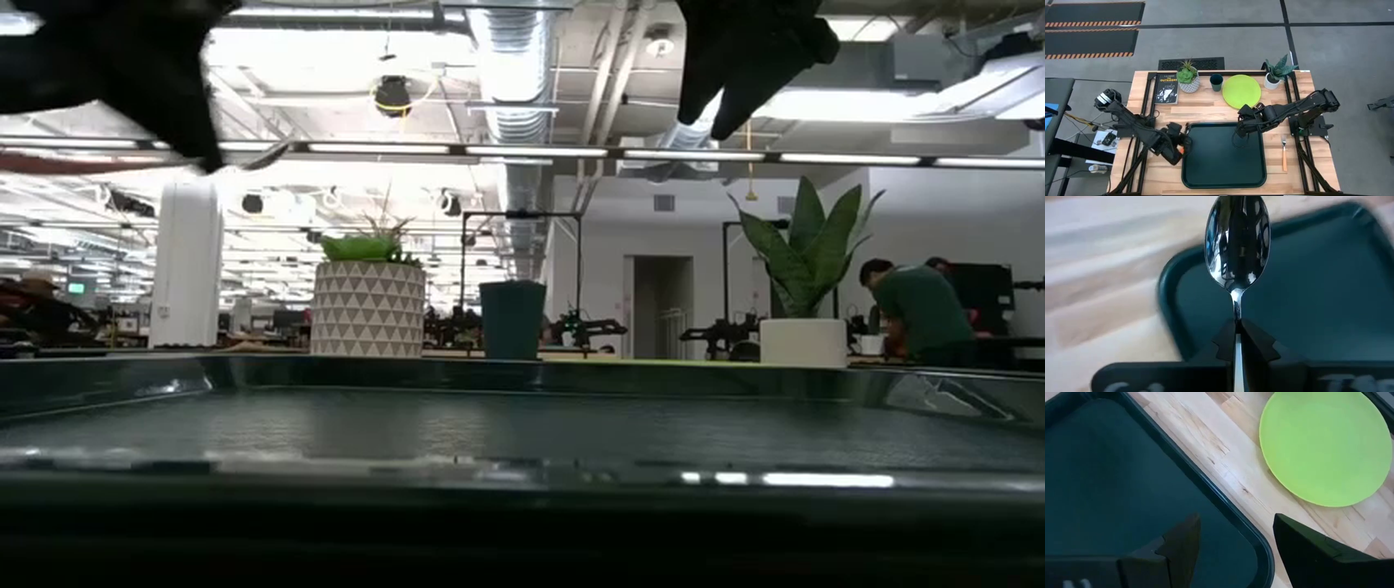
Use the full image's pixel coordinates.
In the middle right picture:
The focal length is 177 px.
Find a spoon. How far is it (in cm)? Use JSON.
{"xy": [1237, 242], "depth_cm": 10.1}
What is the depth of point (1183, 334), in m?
0.215
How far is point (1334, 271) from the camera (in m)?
0.317
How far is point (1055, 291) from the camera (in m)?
0.192
